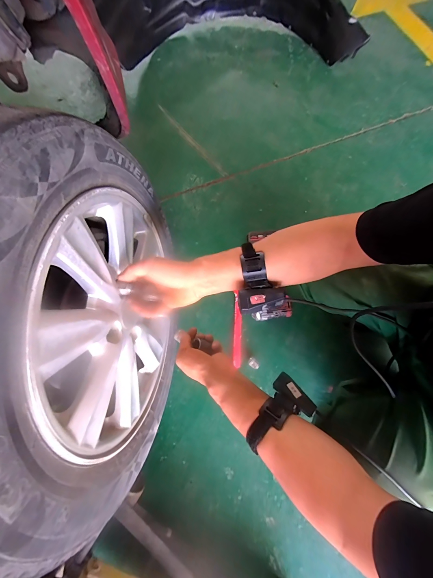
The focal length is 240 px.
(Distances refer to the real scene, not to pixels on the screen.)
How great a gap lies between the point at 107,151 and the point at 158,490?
2.513ft

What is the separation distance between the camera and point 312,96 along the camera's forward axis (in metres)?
0.914

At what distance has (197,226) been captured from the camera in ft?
2.722

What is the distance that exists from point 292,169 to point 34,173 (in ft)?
2.683

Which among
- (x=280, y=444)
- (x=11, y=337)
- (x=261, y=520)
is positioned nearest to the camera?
(x=11, y=337)

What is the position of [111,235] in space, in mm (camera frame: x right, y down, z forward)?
(-167, -88, 390)

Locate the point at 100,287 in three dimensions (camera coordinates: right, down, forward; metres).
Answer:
(-0.162, -0.004, 0.349)

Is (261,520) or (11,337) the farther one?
(261,520)

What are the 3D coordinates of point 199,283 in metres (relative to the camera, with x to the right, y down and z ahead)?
(-0.024, -0.011, 0.367)

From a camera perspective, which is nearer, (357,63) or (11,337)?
(11,337)

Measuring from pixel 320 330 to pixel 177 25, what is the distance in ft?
4.951

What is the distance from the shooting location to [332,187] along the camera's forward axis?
31.59 inches

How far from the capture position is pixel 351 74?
92.6 cm

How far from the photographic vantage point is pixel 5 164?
0.648 feet

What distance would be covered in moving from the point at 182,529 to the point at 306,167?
1110 mm

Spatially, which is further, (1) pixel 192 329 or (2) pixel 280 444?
(1) pixel 192 329

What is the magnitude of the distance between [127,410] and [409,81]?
1524mm

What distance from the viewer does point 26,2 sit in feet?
1.694

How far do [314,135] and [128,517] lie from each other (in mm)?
1263

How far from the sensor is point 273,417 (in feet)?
1.087

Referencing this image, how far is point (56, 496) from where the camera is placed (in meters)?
0.255

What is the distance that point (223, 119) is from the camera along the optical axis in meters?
0.974

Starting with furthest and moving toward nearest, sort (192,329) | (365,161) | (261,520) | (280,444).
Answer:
1. (365,161)
2. (261,520)
3. (192,329)
4. (280,444)
